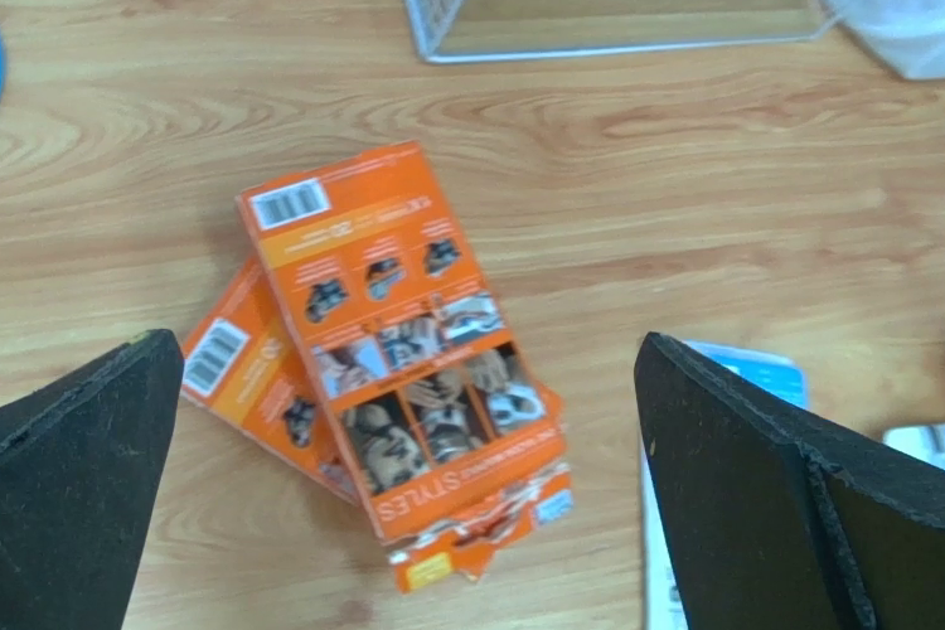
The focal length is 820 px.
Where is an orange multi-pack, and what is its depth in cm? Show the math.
Location: (435, 403)
Edge pixels: (336, 164), (497, 547)
Span in the image = √((497 − 336)² + (547 − 164)²) = 415 px
Physical span ≈ 19.9 cm
Depth = focal length × physical span / span in the image = 820 × 19.9 / 415 = 39.3 cm
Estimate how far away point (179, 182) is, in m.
0.436
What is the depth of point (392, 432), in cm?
36.7
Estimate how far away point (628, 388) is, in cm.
46.3
